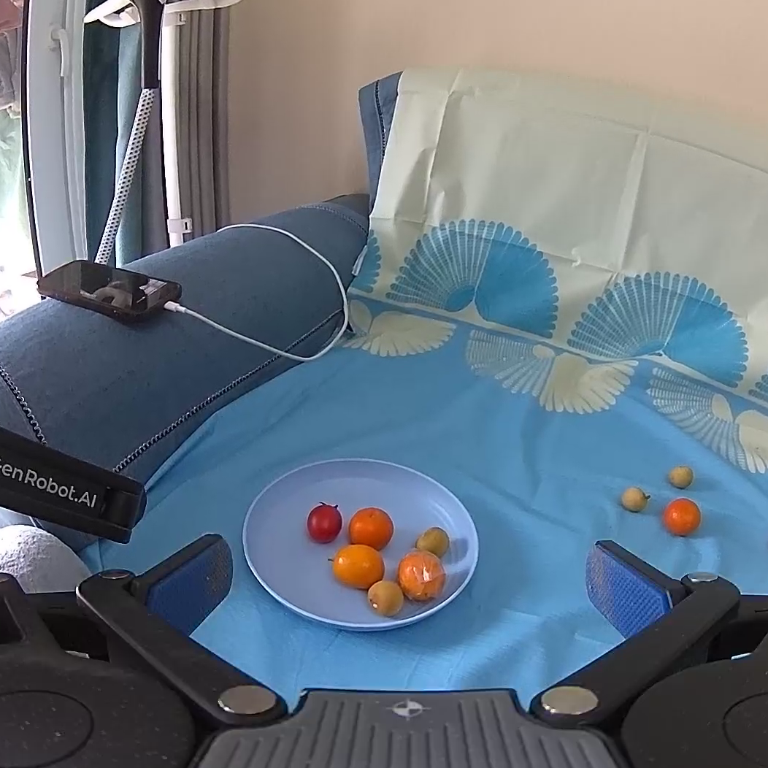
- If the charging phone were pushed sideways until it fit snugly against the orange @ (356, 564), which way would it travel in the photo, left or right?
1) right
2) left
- 1)
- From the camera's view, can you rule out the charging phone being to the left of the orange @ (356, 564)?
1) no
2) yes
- 1)
